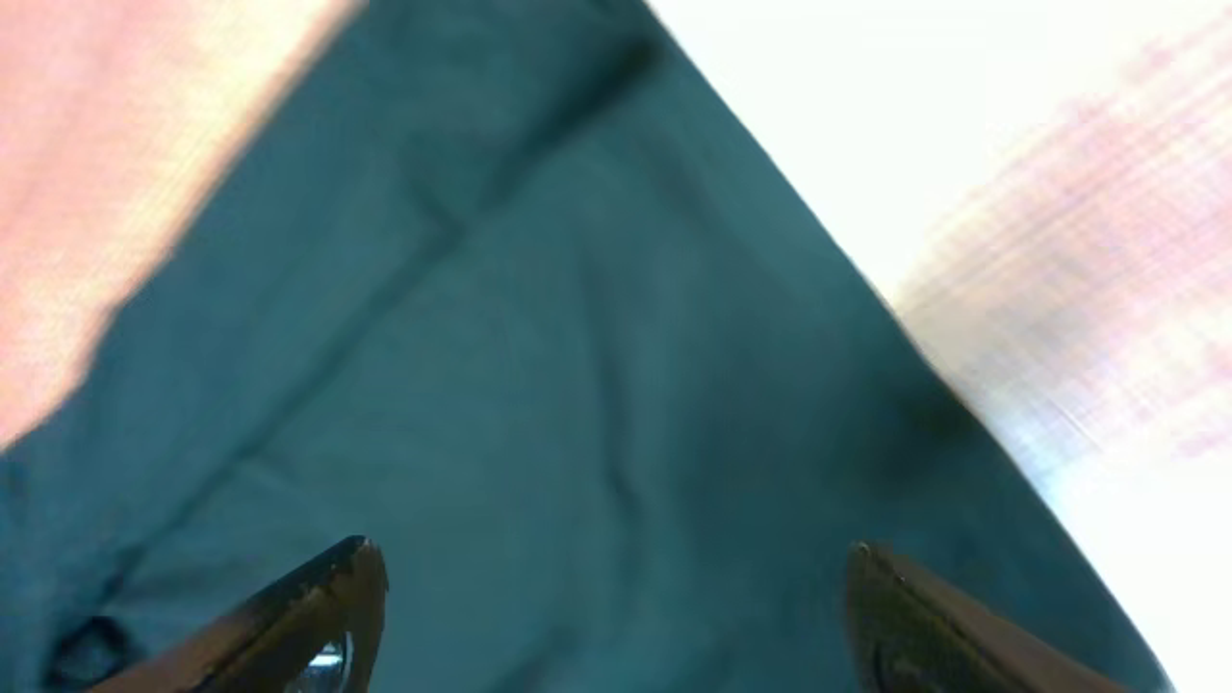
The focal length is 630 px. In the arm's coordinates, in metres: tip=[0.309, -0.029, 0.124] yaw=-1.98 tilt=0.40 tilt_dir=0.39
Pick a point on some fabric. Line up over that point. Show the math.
Fabric: pixel (507, 343)
Spot straight below the gripper: (723, 388)
Error right in the picture: about -0.085 m
Error up in the picture: about 0.011 m
Picture right, in the arm's axes = (cos(yaw), sin(yaw)) = (cos(-1.98), sin(-1.98)) = (-0.398, -0.917)
Picture up, in the arm's axes = (-sin(yaw), cos(yaw)) = (0.917, -0.398)
Move = error right * picture right + error up * picture up = -0.085 * (-0.398, -0.917) + 0.011 * (0.917, -0.398) = (0.044, 0.074) m
New position = tip + move = (0.309, -0.029) + (0.044, 0.074) = (0.353, 0.045) m
Length of the move = sqrt(0.044^2 + 0.074^2) = 0.086 m
Lined up to begin with (within 0.02 m)? 0.086 >= 0.02, so no
